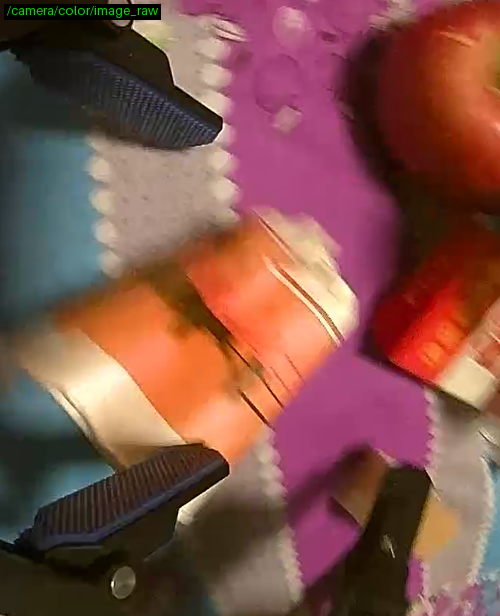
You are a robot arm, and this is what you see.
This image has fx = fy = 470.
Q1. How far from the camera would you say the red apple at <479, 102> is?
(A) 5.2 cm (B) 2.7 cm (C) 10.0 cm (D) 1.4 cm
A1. C

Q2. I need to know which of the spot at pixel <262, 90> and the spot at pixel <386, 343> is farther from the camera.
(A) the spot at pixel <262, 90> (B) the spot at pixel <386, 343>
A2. B

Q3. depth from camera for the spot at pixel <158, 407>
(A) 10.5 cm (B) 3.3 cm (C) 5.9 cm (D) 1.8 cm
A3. A

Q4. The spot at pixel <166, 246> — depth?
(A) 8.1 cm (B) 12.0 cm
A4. B

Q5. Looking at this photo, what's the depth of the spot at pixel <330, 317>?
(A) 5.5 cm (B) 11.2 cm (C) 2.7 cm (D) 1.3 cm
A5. B

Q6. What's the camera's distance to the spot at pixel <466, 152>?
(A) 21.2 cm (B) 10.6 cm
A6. B

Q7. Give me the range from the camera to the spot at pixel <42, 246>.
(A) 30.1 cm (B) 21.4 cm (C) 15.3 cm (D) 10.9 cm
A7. D

